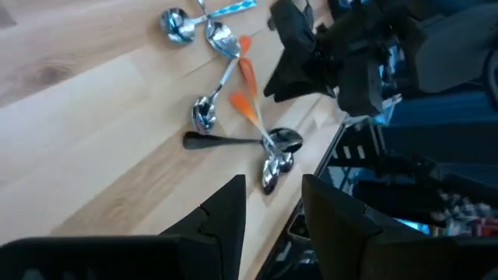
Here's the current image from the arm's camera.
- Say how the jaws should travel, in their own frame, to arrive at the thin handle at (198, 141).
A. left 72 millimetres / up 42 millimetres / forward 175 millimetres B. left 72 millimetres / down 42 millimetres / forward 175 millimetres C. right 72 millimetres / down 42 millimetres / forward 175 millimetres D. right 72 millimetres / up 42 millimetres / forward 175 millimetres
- B
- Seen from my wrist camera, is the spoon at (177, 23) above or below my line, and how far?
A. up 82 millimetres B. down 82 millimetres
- A
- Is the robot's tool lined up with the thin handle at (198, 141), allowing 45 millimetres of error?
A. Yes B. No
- B
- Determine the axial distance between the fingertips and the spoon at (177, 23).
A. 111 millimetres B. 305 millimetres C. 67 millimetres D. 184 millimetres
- D
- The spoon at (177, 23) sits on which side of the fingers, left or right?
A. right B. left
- B
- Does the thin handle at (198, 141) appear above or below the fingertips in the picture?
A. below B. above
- B
